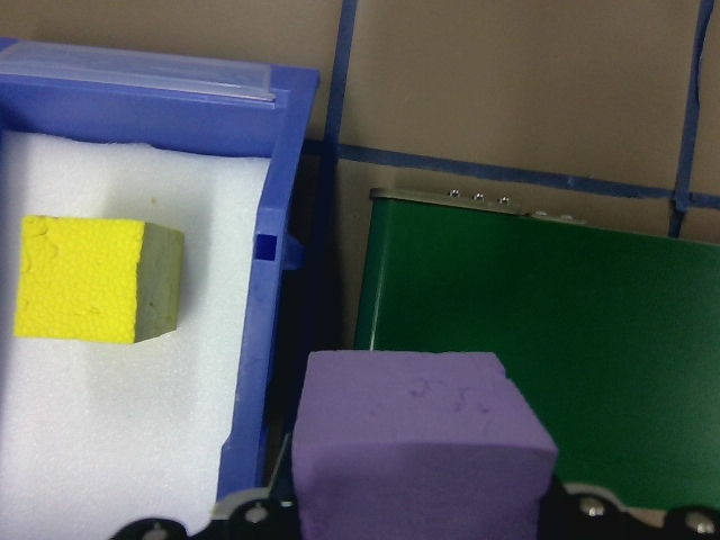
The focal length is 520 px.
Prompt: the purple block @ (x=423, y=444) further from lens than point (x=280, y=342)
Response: No

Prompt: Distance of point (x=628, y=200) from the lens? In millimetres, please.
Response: About 352 mm from the camera.

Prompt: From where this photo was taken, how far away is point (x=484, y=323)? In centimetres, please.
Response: Around 27.9 cm.

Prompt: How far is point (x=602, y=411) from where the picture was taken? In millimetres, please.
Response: That's 281 mm.

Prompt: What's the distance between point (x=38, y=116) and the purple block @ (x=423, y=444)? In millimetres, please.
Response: They're about 296 mm apart.

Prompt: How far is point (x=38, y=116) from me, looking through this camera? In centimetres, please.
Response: Approximately 29.8 cm.

